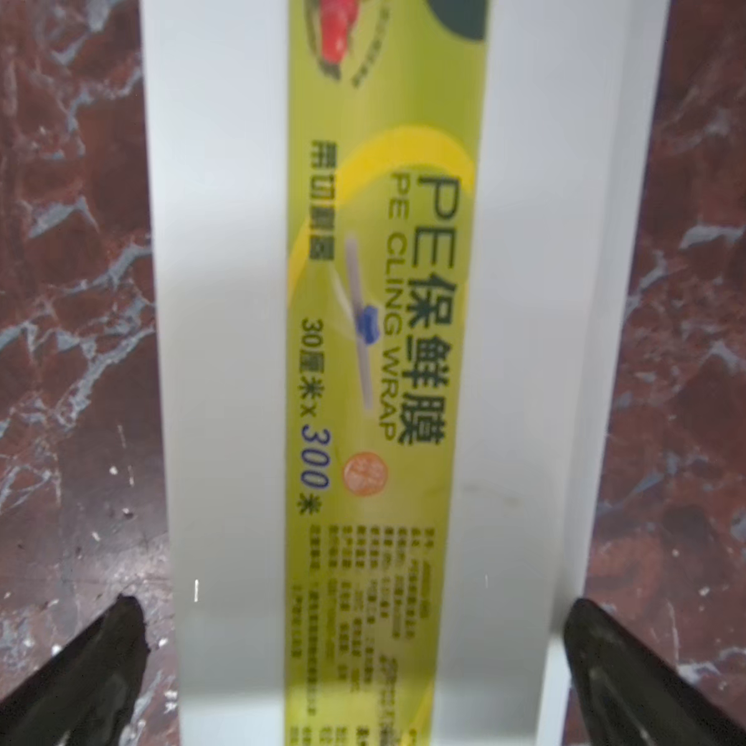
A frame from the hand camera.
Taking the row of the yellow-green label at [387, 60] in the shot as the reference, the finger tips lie below it.
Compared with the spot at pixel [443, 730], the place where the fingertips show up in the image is higher.
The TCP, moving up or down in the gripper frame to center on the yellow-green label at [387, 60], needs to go 100 millimetres up.
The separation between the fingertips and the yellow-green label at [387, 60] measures 102 millimetres.
